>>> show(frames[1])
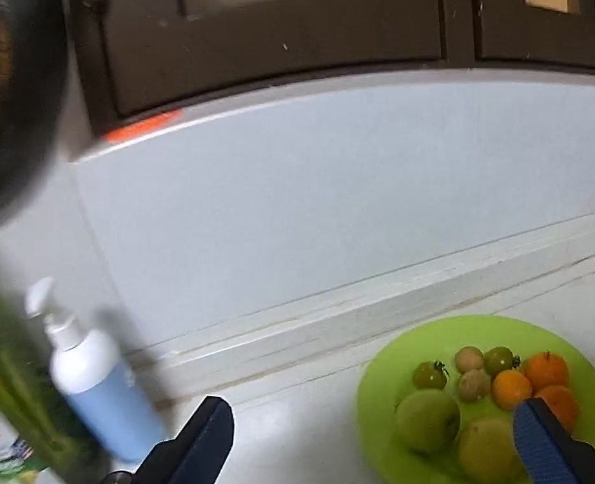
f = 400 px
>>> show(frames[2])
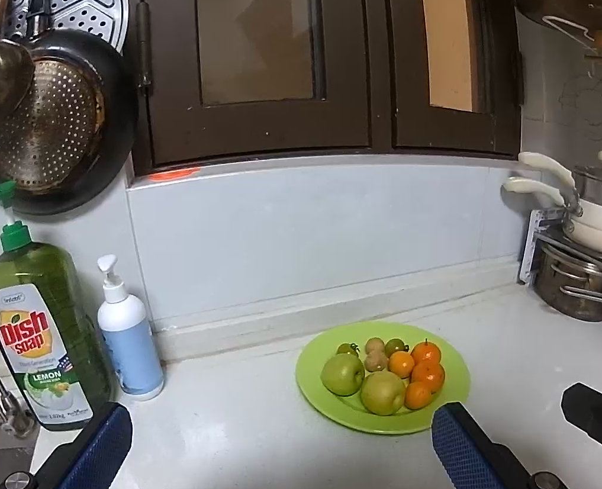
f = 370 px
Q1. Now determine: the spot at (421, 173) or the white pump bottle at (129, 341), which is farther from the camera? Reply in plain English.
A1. The spot at (421, 173).

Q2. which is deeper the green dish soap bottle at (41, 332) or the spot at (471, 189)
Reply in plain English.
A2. The spot at (471, 189).

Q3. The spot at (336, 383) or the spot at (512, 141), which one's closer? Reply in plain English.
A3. The spot at (336, 383) sits closer.

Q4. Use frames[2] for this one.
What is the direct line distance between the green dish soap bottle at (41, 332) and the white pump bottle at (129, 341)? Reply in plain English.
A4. 4.2 in

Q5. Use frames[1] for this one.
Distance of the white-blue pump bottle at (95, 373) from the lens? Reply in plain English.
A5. 10.1 in from the camera.

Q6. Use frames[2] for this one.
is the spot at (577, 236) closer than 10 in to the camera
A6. no

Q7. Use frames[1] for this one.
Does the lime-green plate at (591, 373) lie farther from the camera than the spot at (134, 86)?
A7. no

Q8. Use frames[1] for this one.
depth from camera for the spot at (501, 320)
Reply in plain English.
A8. I'd say 14.2 in.

